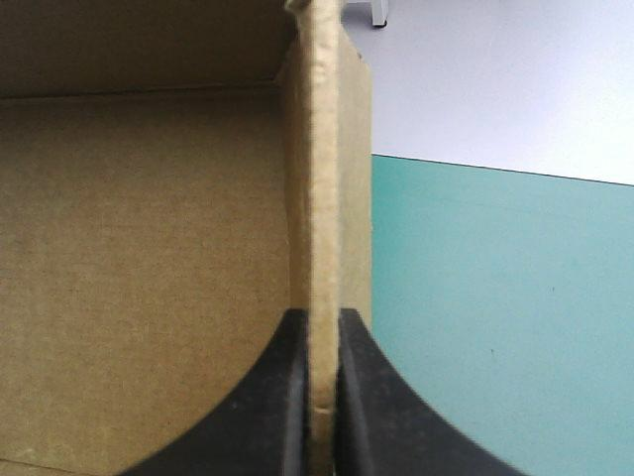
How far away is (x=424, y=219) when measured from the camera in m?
0.582

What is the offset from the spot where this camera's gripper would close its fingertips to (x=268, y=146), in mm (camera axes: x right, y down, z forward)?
(-22, -62, 88)

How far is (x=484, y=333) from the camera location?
0.479 meters

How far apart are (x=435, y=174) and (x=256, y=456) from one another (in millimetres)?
589

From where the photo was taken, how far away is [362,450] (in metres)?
0.065

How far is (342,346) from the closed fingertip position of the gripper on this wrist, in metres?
0.025

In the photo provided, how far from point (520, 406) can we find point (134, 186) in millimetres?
382

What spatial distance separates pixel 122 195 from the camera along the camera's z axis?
8.86 inches

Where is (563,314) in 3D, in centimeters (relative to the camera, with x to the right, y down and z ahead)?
(23.9, 9.6, 47.7)

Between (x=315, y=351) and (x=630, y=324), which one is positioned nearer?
(x=315, y=351)

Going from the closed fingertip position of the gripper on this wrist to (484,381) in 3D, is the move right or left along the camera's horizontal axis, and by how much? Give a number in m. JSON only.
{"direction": "right", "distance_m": 0.153}

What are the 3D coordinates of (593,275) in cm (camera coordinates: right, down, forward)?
(27.9, 6.0, 49.6)

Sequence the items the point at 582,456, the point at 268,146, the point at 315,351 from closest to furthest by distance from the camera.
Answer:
the point at 315,351, the point at 268,146, the point at 582,456

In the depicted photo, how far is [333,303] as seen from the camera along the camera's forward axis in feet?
0.315

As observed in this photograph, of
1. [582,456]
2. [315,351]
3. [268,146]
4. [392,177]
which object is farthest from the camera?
[392,177]

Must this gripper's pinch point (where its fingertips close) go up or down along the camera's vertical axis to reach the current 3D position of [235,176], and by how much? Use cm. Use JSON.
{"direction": "up", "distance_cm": 4.9}

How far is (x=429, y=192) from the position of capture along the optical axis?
1.992 feet

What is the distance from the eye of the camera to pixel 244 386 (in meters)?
0.083

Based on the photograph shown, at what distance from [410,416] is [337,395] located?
0.023 meters

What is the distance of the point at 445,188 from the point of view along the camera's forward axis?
0.603 meters

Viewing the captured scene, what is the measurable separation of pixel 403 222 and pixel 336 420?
1.651 ft

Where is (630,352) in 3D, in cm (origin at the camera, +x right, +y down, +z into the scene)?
(28.4, 12.4, 44.5)

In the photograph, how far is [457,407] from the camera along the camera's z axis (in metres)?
0.442

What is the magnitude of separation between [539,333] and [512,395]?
68 mm

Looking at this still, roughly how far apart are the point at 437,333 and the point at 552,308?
114mm

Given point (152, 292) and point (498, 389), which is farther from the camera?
point (498, 389)

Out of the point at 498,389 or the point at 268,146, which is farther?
the point at 498,389
